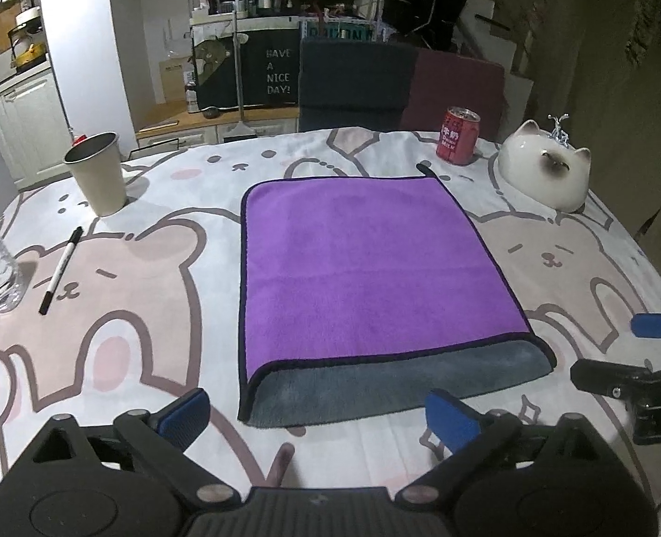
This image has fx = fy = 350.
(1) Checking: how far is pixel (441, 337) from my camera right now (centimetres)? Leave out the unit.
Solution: 31.0
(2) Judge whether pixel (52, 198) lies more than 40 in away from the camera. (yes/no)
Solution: no
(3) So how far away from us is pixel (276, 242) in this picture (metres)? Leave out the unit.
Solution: 0.380
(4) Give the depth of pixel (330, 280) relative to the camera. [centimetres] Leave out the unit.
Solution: 34.7
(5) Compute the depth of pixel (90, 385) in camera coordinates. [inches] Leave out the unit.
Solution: 9.8
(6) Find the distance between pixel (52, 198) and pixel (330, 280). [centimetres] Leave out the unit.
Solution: 51.5
